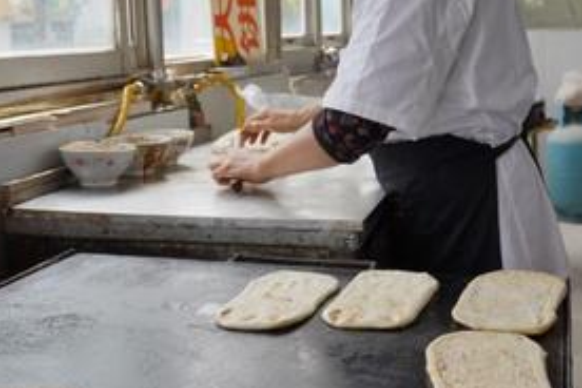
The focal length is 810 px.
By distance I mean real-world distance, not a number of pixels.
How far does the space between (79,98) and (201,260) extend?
2.89ft

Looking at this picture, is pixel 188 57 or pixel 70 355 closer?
pixel 70 355

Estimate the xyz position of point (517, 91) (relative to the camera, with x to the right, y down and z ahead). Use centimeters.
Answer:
(51, -23, 183)

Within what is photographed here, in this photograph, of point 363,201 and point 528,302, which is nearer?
point 528,302

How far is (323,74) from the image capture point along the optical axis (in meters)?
4.77

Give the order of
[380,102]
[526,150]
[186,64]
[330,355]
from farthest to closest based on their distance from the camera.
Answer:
[186,64] → [526,150] → [380,102] → [330,355]

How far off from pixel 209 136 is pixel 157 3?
23.3 inches

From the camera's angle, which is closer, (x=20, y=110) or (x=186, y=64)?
(x=20, y=110)

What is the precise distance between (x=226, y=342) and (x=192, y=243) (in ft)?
2.11

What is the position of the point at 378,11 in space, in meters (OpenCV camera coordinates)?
(0.18, -0.39, 1.70)

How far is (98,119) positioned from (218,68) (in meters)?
0.99

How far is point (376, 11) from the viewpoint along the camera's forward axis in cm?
170

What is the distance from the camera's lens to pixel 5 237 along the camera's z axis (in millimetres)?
1861

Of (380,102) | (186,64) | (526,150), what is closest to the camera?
(380,102)

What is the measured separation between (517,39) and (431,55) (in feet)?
0.88

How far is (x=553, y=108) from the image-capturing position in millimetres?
6426

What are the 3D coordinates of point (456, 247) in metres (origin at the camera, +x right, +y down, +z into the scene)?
(0.39, 0.12, 1.94)

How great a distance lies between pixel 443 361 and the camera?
41.6 inches

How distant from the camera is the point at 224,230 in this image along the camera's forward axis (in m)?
1.75

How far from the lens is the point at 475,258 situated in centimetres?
193

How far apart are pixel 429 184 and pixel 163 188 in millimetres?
672

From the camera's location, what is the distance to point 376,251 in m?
1.88

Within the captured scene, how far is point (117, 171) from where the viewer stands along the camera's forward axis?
6.76 feet
